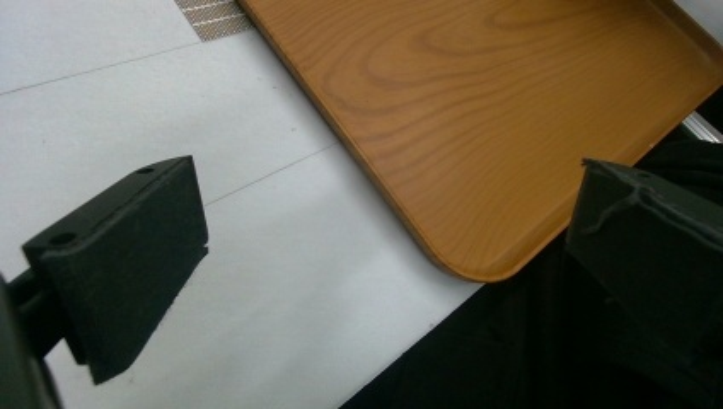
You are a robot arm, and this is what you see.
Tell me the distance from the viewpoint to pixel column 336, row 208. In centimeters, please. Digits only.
18.9
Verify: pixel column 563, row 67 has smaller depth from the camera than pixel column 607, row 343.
no
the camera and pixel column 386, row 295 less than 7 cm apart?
no
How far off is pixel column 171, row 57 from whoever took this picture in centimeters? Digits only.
20.0
